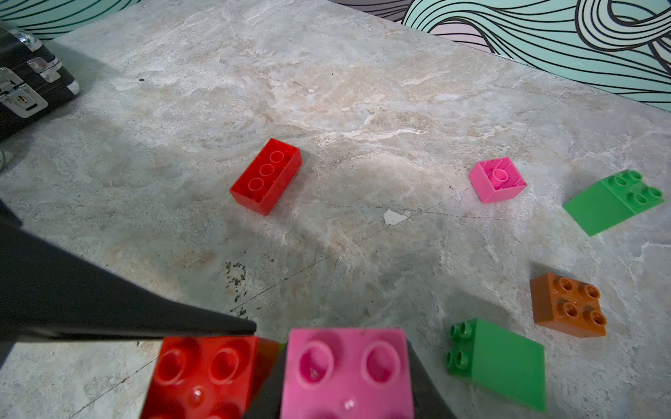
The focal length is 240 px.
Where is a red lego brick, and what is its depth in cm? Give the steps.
Pixel: (257, 191)
Opposite edges: (245, 206), (289, 145)
Size in pixels = √((289 − 245)² + (206 − 145)²) = 75 px
True size ≈ 6.7 cm
Depth = focal length × true size ÷ size in pixels = 240 × 6.7 ÷ 75 = 21.4 cm
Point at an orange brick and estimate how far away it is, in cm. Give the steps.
Pixel: (564, 300)
Opposite edges: (561, 331), (576, 280)
Size in pixels = √((576 − 561)² + (331 − 280)²) = 53 px
True size ≈ 3.6 cm
Depth = focal length × true size ÷ size in pixels = 240 × 3.6 ÷ 53 = 16.3 cm
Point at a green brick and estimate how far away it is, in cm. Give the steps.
Pixel: (492, 357)
Opposite edges: (489, 388), (512, 333)
Size in pixels = √((512 − 489)² + (388 − 333)²) = 60 px
True size ≈ 3.3 cm
Depth = focal length × true size ÷ size in pixels = 240 × 3.3 ÷ 60 = 13.2 cm
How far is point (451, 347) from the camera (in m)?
0.165
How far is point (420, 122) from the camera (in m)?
0.277
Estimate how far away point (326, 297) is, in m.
0.177
